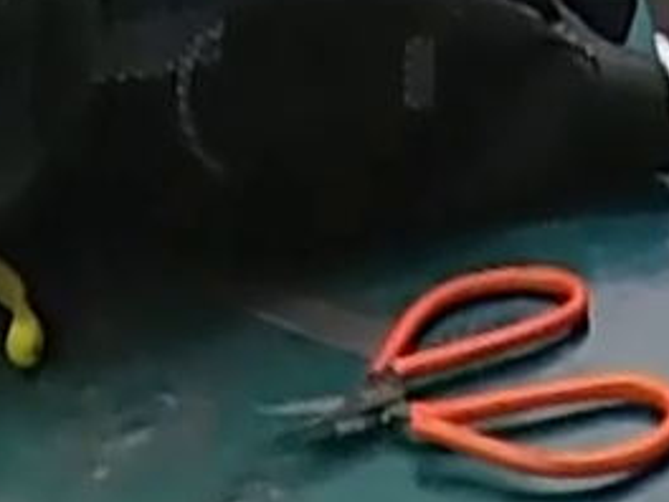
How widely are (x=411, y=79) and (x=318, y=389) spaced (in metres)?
0.109

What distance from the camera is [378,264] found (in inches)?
22.91

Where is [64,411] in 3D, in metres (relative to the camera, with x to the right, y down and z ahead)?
(-0.080, 0.047, 0.533)

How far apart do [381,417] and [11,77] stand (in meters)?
0.153

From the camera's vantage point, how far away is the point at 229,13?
0.569 metres

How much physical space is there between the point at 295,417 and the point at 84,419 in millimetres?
66

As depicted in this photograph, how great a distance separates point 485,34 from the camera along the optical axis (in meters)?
0.565

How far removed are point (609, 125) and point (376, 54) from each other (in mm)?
78

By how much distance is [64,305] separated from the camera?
557 millimetres

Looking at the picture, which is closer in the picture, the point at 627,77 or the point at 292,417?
the point at 292,417

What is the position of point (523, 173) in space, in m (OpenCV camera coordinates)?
(0.060, -0.024, 0.577)

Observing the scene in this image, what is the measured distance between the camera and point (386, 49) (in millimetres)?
560

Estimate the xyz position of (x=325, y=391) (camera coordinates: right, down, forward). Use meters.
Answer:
(-0.003, 0.039, 0.510)

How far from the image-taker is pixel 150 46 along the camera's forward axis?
1.920 feet

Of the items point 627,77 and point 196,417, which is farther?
point 627,77

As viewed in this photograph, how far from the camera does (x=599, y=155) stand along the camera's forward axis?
22.78 inches

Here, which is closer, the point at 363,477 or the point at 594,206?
the point at 363,477

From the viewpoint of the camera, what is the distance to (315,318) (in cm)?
55.4

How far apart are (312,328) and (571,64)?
0.385 ft

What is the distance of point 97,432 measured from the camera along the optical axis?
1.717 ft

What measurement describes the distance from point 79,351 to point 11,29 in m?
0.100
